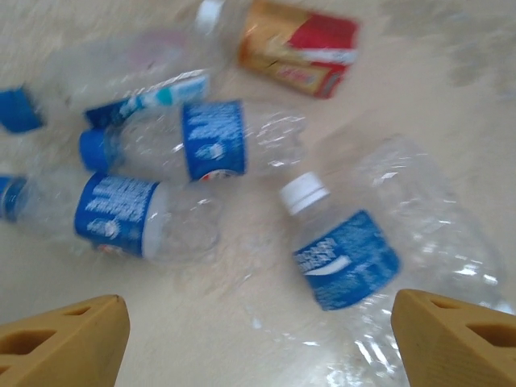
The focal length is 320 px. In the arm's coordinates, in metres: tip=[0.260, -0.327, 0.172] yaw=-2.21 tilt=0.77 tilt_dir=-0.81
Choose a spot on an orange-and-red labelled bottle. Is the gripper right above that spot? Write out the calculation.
Orange-and-red labelled bottle: at (298, 48)
Spot straight below the gripper: (224, 296)
Offset right in the image ≈ 0.047 m
Offset up in the image ≈ 0.183 m
Image right, in the arm's axes = (cos(yaw), sin(yaw)) = (cos(-2.21), sin(-2.21)) = (-0.597, -0.803)
Image up, in the arm's axes = (-sin(yaw), cos(yaw)) = (0.803, -0.597)
Move = offset right · image right + offset up · image up = 0.047 · (-0.597, -0.803) + 0.183 · (0.803, -0.597) = (0.119, -0.147) m
Goal = tip + move = (0.260, -0.327) + (0.119, -0.147) = (0.379, -0.474) m
Distance to move = √(0.119² + (-0.147)²) = 0.189 m
Lined up (within 0.02 m)? 0.189 ≥ 0.02, so no
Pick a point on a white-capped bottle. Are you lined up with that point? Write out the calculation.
White-capped bottle: at (355, 258)
Spot straight below the gripper: (224, 296)
Offset right in the image ≈ 0.076 m
Offset up in the image ≈ 0.024 m
Image right, in the arm's axes = (cos(yaw), sin(yaw)) = (cos(-2.21), sin(-2.21)) = (-0.597, -0.803)
Image up, in the arm's axes = (-sin(yaw), cos(yaw)) = (0.803, -0.597)
Move = offset right · image right + offset up · image up = 0.076 · (-0.597, -0.803) + 0.024 · (0.803, -0.597) = (-0.026, -0.075) m
Goal = tip + move = (0.260, -0.327) + (-0.026, -0.075) = (0.234, -0.402) m
Distance to move = √((-0.026)² + (-0.075)²) = 0.079 m
Lined up (within 0.02 m)? 0.079 ≥ 0.02, so no
